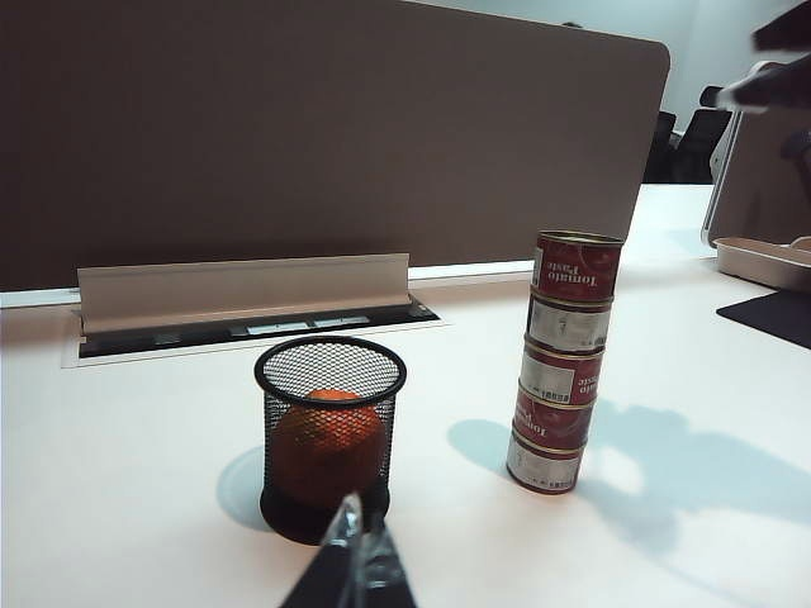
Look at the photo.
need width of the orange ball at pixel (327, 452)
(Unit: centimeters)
6.7
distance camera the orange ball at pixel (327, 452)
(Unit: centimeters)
32.7
